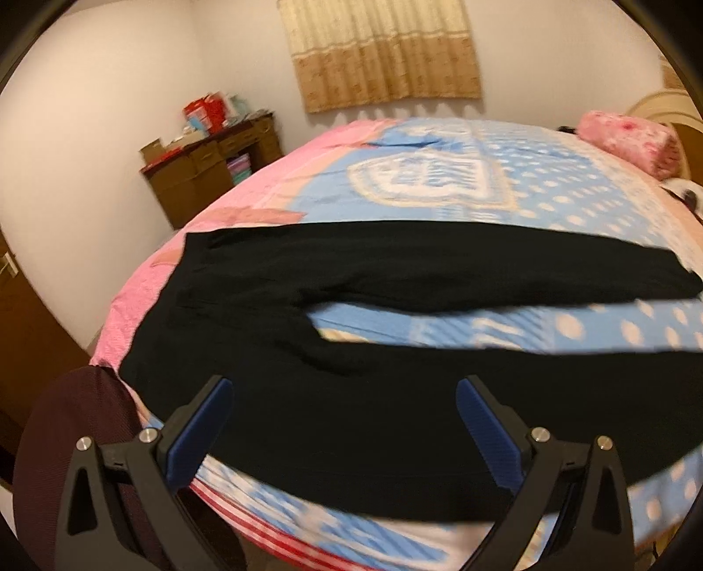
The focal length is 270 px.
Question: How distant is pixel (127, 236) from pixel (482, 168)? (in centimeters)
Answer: 220.1 cm.

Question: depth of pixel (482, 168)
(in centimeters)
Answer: 49.2 cm.

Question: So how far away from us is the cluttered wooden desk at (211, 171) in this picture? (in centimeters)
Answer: 158.8 cm.

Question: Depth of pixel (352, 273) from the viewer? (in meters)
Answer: 0.287 m.

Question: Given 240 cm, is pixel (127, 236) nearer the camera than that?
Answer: Yes.

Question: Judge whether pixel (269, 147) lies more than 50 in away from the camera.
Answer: Yes.

